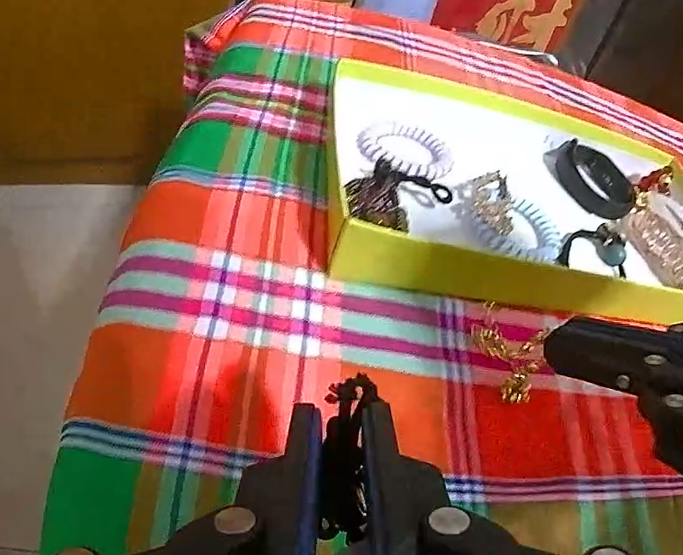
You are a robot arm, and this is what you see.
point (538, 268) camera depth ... 22 centimetres
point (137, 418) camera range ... 17 centimetres
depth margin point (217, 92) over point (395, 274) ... 8 centimetres
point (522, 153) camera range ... 34 centimetres
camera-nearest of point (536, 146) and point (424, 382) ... point (424, 382)
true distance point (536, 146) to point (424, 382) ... 22 centimetres
